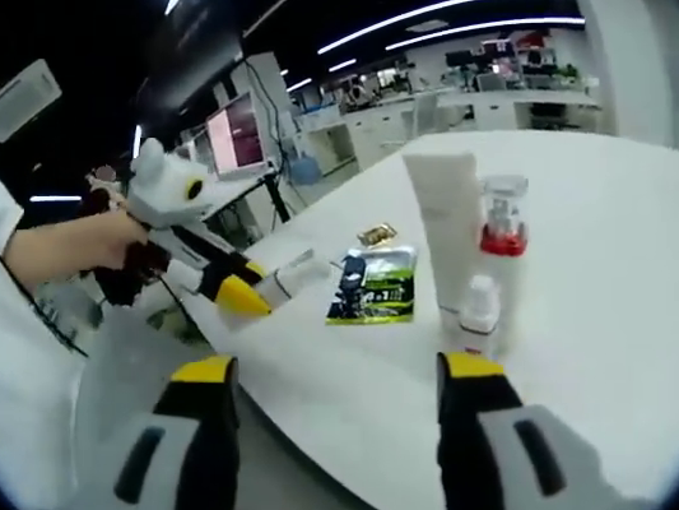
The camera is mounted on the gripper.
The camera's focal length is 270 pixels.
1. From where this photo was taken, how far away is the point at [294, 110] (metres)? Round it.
3.9
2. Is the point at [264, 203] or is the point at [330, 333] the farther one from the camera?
point at [264, 203]
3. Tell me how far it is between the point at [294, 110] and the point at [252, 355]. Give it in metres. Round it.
4.4
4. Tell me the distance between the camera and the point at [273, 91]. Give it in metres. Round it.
4.1
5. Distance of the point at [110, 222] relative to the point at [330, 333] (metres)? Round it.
0.3
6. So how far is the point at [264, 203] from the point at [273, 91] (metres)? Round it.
3.2
